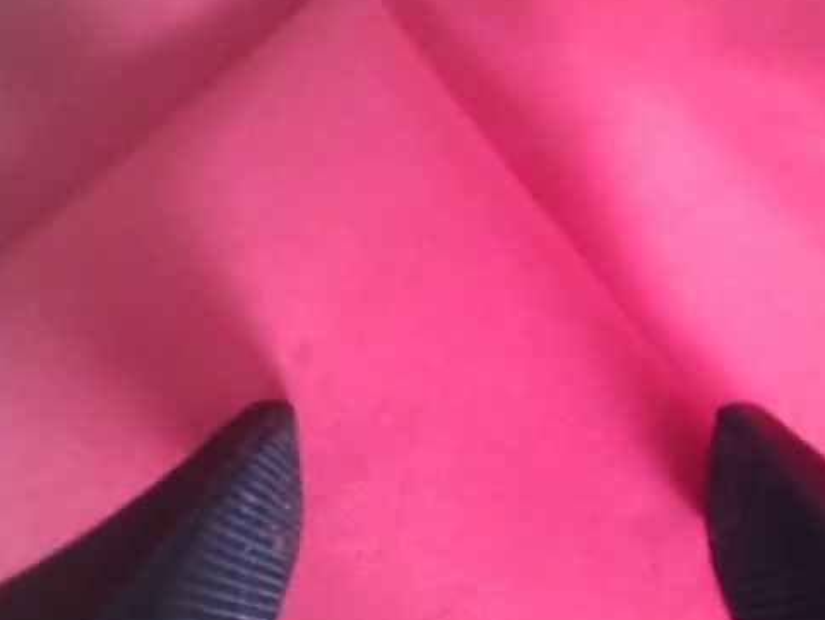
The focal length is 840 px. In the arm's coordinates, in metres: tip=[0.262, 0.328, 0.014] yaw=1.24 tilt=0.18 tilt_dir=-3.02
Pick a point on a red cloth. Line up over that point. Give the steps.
Red cloth: pixel (514, 160)
Going straight down, the gripper lands at: (518, 413)
Gap right in the image ≈ -0.002 m
Gap up in the image ≈ 0.040 m
Image right, in the arm's axes = (cos(yaw), sin(yaw)) = (cos(1.24), sin(1.24)) = (0.325, 0.946)
Image up, in the arm's axes = (-sin(yaw), cos(yaw)) = (-0.946, 0.325)
Move = gap right × image right + gap up × image up = -0.002 × (0.325, 0.946) + 0.040 × (-0.946, 0.325) = (-0.038, 0.011) m
Goal = tip + move = (0.262, 0.328) + (-0.038, 0.011) = (0.224, 0.339) m
Length of the move = √((-0.038)² + 0.011²) = 0.040 m
Lined up to begin with (within 0.02 m)? 0.040 ≥ 0.02, so no
